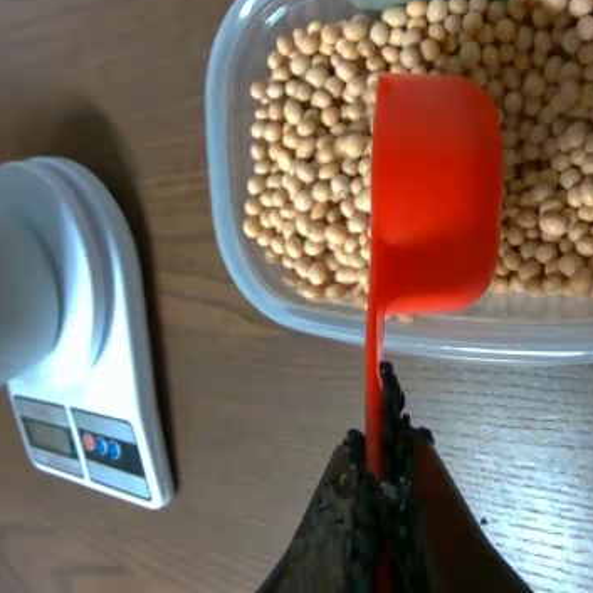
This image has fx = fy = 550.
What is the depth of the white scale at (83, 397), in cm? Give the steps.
Actual size ≈ 22.0 cm
Opposite edges: (42, 158), (105, 493)
Size in pixels = sqrt((105 - 42)^2 + (493 - 158)^2) = 341 px
Distance = focal length * actual size / size in pixels = 550 * 22.0 / 341 = 35.5 cm
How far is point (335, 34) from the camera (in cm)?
17.7
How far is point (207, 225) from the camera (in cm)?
29.8
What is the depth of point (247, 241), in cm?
19.2
